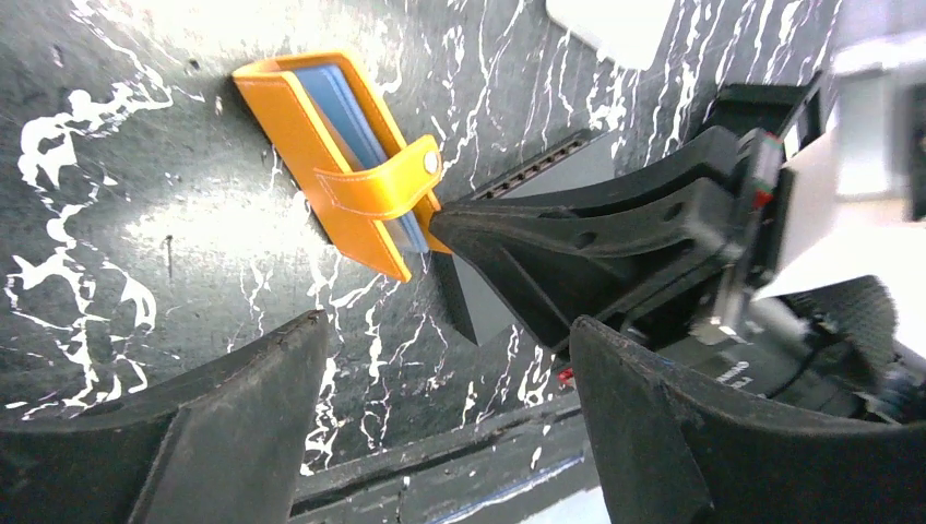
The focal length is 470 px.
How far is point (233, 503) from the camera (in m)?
0.087
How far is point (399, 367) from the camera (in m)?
0.335
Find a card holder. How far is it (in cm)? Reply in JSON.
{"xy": [368, 175], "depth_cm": 18.0}
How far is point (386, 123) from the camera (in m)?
0.183
